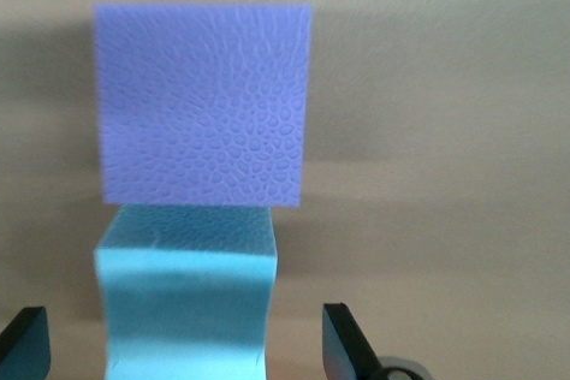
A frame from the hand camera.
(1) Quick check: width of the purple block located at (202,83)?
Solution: 6.0 cm
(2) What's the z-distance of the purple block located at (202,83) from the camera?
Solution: 13.4 cm
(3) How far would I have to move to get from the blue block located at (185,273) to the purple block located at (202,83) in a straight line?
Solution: 5.6 cm
